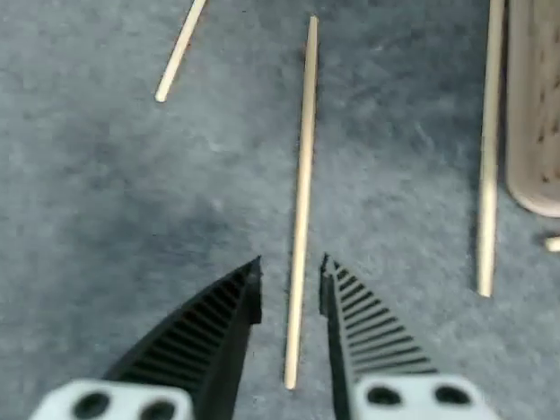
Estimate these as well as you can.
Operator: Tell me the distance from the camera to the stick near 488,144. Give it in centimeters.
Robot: 18.7 centimeters.
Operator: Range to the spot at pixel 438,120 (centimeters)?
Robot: 19.6 centimeters.
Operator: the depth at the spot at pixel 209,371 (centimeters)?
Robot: 8.6 centimeters.
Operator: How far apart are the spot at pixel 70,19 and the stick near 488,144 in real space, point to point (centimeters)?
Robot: 26.9 centimeters.
